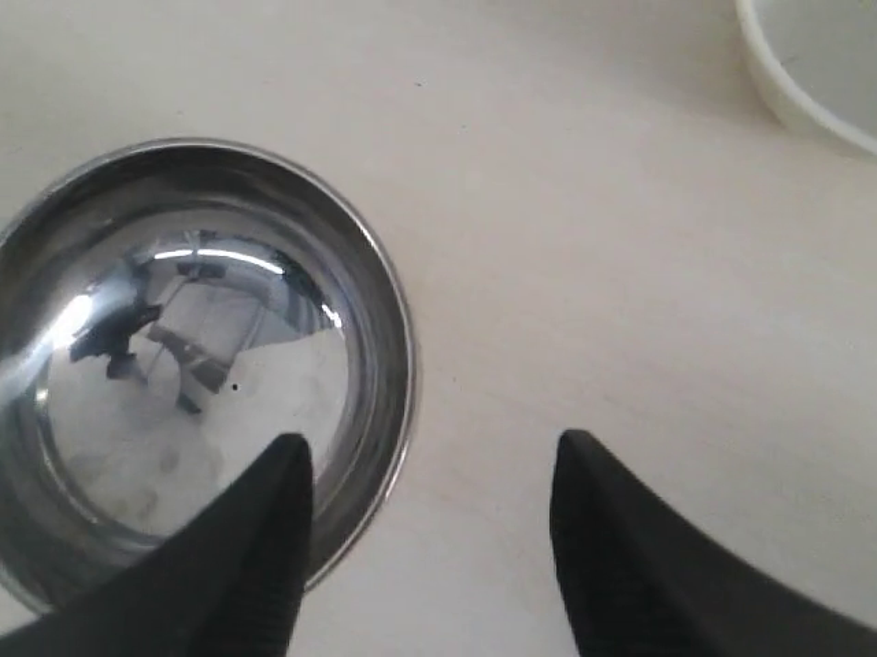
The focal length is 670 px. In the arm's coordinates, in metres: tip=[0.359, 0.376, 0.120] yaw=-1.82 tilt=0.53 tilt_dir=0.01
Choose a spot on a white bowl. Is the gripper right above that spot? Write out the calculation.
White bowl: pixel (814, 67)
Going straight down, the gripper lands at: (477, 444)
Gap right in the image ≈ 0.119 m
Gap up in the image ≈ 0.134 m
Image right, in the arm's axes = (cos(yaw), sin(yaw)) = (cos(-1.82), sin(-1.82)) = (-0.247, -0.969)
Image up, in the arm's axes = (-sin(yaw), cos(yaw)) = (0.969, -0.247)
Move = gap right * image right + gap up * image up = 0.119 * (-0.247, -0.969) + 0.134 * (0.969, -0.247) = (0.100, -0.148) m
Goal = tip + move = (0.359, 0.376) + (0.100, -0.148) = (0.459, 0.228) m
Distance to move = sqrt(0.100^2 + (-0.148)^2) = 0.179 m
Lined up (within 0.02 m)? 0.179 >= 0.02, so no
